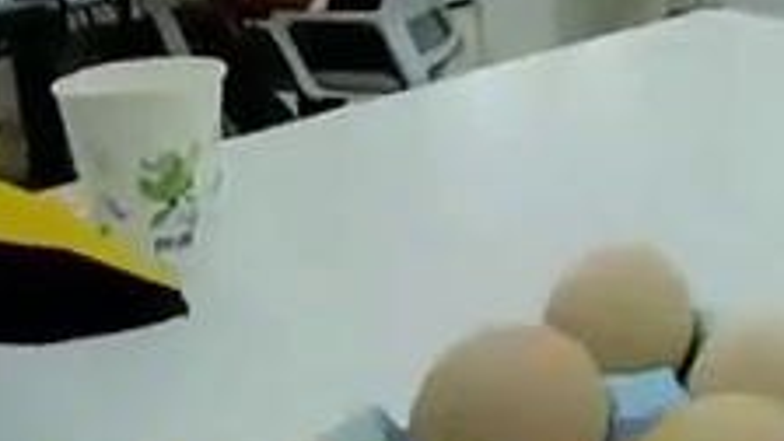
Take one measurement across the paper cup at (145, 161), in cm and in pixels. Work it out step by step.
Physical size ~ 5.7 cm
Endpoints: (75, 161), (215, 161)
Apparent size = 215 - 75 = 140 px
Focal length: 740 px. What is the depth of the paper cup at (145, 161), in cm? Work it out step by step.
Depth = focal length * physical size / apparent size = 740 * 5.7 / 140 = 30.1 cm
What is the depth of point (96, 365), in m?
0.242
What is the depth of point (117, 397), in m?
0.222
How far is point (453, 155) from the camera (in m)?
0.431
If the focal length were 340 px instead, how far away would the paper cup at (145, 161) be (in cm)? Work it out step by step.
Depth = focal length * physical size / apparent size = 340 * 5.7 / 140 = 13.8 cm
